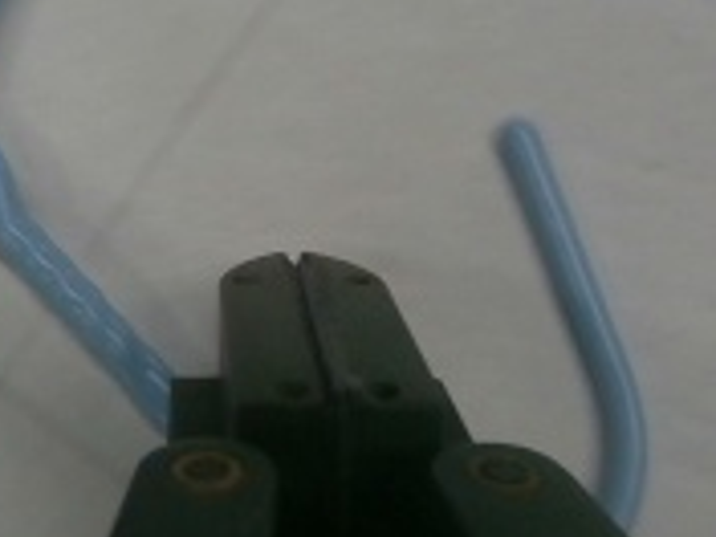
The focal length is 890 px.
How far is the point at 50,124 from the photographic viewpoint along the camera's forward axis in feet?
0.372

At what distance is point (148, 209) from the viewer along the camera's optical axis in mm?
113

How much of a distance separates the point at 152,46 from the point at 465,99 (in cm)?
4.1

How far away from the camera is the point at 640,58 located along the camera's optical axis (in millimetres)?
119

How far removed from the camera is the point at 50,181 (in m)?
0.113

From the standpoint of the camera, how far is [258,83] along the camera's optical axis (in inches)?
4.56

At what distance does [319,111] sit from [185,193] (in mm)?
20

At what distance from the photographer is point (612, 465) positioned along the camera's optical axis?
0.112 m

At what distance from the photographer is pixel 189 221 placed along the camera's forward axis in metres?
0.113

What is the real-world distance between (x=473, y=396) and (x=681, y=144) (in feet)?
0.133

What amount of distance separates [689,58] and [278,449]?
0.078 m

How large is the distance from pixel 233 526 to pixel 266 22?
75 mm

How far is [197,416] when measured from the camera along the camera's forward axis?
7.9cm

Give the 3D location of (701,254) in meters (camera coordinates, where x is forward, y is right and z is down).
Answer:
(0.116, 0.041, -0.002)

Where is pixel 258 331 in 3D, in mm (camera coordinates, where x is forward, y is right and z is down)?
(83, -10, 6)

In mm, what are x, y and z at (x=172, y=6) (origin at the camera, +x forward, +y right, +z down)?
(116, -25, -35)

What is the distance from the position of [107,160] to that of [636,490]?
3.05 inches

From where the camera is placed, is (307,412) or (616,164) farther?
(616,164)

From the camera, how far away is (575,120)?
4.62 inches

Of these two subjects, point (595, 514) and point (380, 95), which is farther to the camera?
point (380, 95)
